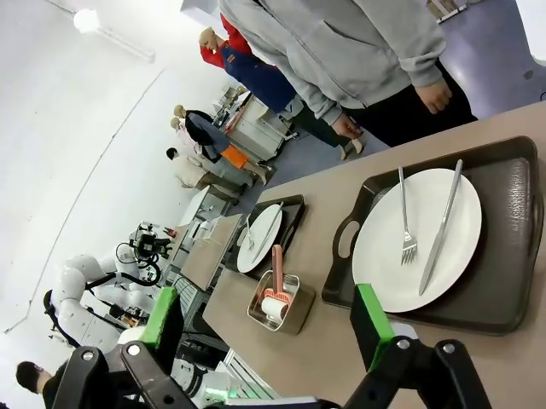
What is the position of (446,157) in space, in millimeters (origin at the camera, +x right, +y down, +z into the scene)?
(297, -90, 472)

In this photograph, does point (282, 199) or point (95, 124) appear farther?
point (95, 124)

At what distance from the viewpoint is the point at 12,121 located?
352.2 centimetres

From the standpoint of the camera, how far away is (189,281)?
7.835ft

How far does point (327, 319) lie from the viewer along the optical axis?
22.48 inches

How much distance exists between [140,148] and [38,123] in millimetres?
1828

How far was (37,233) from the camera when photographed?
3714 millimetres

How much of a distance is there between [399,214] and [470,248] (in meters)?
0.18

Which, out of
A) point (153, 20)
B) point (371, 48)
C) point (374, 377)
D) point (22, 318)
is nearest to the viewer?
point (374, 377)

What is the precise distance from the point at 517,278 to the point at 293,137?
4.37 metres

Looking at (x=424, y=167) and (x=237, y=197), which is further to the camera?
(x=237, y=197)

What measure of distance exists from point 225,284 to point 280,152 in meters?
3.71

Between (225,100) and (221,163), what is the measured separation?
43.37 inches

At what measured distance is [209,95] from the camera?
17.076 ft

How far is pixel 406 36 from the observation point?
20.29 inches

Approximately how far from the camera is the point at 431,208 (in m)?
0.47

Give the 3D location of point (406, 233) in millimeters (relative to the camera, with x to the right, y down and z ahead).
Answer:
(222, 41, 486)

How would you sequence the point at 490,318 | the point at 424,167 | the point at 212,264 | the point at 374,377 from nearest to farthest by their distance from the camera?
1. the point at 374,377
2. the point at 490,318
3. the point at 424,167
4. the point at 212,264

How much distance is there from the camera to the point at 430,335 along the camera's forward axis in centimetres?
36.3

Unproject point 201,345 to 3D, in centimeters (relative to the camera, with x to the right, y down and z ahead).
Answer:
(-56.6, 106.9, 223.7)

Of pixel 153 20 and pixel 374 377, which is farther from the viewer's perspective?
pixel 153 20

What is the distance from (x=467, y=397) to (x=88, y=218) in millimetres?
4980

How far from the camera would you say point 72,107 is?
13.264 feet
